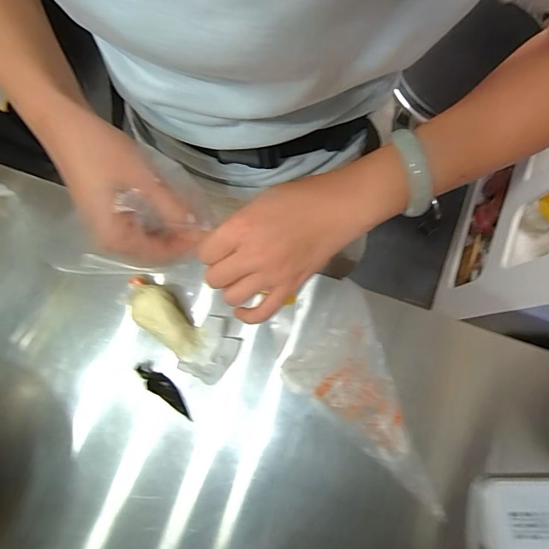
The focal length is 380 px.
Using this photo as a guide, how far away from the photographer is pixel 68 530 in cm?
137.8

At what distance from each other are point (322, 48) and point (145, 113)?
7.42 inches

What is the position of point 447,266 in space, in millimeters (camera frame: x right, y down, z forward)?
(578, -26, 1282)

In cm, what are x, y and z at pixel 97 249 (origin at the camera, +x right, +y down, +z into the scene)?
(-11.4, -1.6, 24.8)

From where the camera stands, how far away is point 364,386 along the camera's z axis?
1.509 feet

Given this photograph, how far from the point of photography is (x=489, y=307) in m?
0.908

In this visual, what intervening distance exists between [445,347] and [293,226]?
3.342ft

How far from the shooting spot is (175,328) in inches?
17.90

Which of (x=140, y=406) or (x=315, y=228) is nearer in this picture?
(x=315, y=228)

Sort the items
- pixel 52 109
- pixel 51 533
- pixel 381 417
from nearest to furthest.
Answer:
pixel 52 109
pixel 381 417
pixel 51 533

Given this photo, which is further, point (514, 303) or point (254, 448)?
point (254, 448)

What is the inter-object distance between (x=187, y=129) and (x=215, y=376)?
0.900 feet

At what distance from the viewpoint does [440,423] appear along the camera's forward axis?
40.41 inches

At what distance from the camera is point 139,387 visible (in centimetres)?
172.0

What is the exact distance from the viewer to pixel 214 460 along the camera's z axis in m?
1.618

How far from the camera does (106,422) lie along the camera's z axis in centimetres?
156.3

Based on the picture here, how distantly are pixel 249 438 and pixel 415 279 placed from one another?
92.2 cm

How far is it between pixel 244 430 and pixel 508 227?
1234 millimetres

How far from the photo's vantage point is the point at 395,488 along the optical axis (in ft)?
3.546

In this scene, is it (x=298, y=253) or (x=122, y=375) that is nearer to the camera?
(x=298, y=253)

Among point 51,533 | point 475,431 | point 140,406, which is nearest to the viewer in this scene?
point 475,431

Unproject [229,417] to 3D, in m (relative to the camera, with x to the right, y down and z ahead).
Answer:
(-0.199, 0.632, 1.696)

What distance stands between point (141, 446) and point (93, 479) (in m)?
0.221
